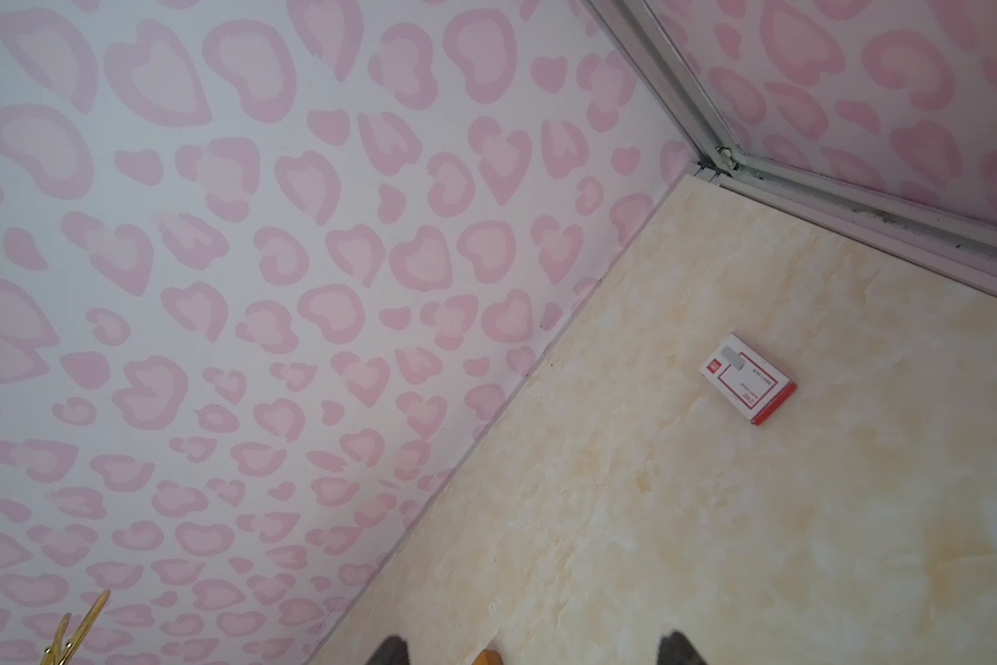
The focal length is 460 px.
1. my fingertips and the small red-and-white box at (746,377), less than 50 centimeters apart?
a: No
b: Yes
b: Yes
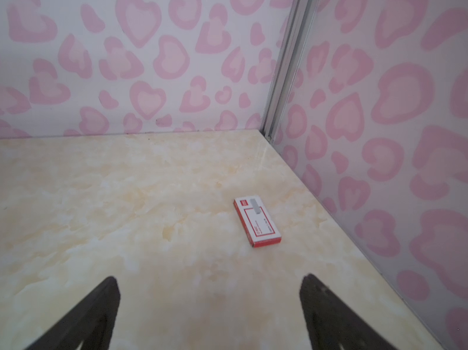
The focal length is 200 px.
2. my fingertips and the small red-and-white box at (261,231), less than 8 centimeters apart?
a: No
b: Yes
a: No
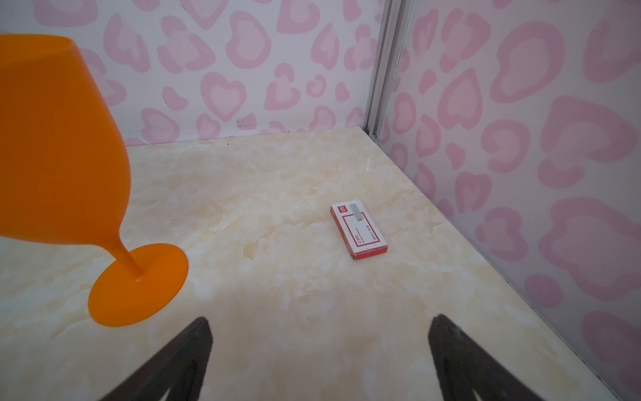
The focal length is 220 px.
3. my fingertips and the small red-and-white box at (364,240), less than 30 centimeters apart?
a: Yes
b: No
a: Yes
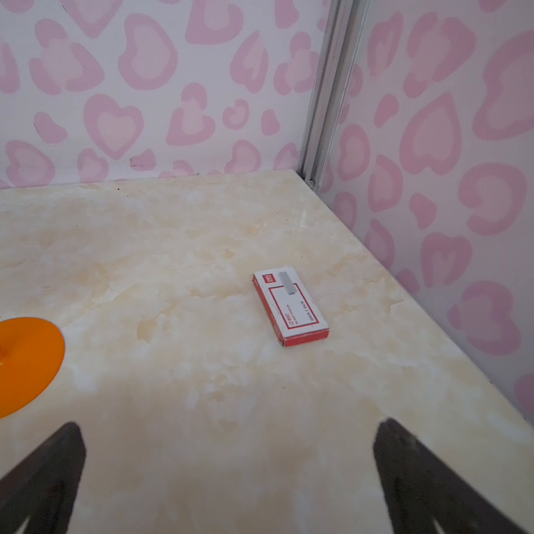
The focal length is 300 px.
4. my fingertips and the small red-and-white box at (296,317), less than 30 centimeters apart?
a: Yes
b: No
a: Yes
